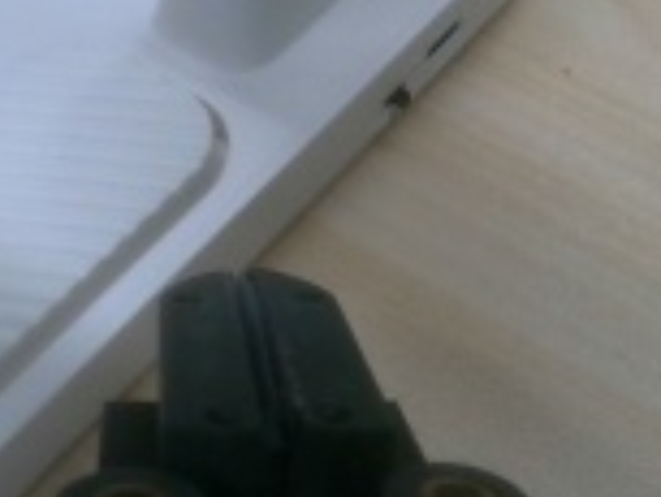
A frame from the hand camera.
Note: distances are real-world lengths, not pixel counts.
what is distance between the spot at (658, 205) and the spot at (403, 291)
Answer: 0.040 m.
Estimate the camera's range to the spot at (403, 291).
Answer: 0.142 m.
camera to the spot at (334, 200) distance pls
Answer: 0.150 m.
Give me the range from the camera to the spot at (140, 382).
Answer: 0.117 m.
